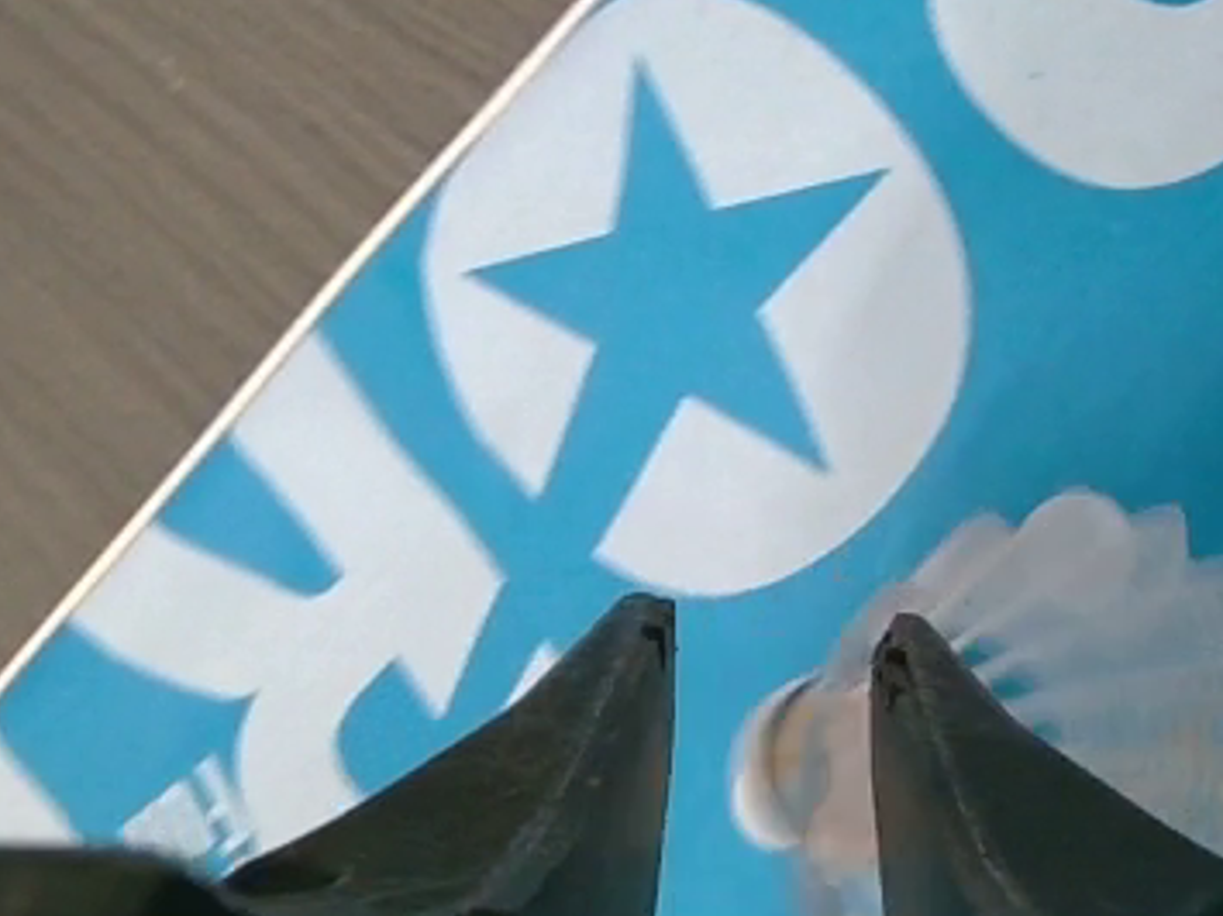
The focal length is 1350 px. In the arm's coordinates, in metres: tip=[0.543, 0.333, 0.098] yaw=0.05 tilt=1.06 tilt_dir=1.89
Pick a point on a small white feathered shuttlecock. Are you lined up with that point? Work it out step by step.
Small white feathered shuttlecock: pixel (1117, 642)
Spot straight below the gripper: (945, 635)
Error right in the image ≈ 0.027 m
Error up in the image ≈ 0.000 m
Image right, in the arm's axes = (cos(yaw), sin(yaw)) = (cos(0.05), sin(0.05)) = (0.999, 0.050)
Image up, in the arm's axes = (-sin(yaw), cos(yaw)) = (-0.050, 0.999)
Move = error right × image right + error up × image up = 0.027 × (0.999, 0.050) + 0.000 × (-0.050, 0.999) = (0.027, 0.001) m
Goal = tip + move = (0.543, 0.333) + (0.027, 0.001) = (0.570, 0.334) m
Distance to move = √(0.027² + 0.001²) = 0.027 m
Lined up (within 0.02 m)? 0.027 ≥ 0.02, so no
